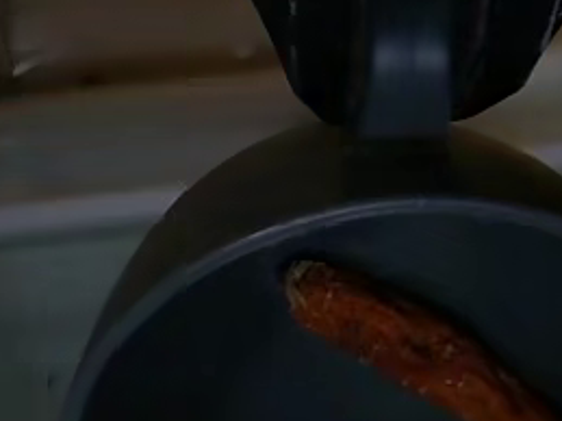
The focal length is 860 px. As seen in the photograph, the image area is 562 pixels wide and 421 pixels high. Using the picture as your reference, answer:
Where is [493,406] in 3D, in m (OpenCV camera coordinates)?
(0.040, 0.037, 0.161)

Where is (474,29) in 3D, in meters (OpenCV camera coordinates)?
(0.019, -0.018, 0.084)

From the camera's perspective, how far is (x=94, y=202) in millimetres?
389

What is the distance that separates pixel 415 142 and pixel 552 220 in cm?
1.7

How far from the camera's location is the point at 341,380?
18.0 centimetres

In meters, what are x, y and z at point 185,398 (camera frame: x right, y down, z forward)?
(-0.018, 0.036, 0.164)

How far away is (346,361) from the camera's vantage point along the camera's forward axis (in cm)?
18.0

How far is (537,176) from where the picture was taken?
99 mm

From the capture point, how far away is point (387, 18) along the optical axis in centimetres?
8.5

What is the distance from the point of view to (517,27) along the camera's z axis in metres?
0.082

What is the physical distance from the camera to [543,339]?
161 mm

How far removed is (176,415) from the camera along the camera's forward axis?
0.162 metres

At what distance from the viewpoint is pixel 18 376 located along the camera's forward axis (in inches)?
20.67
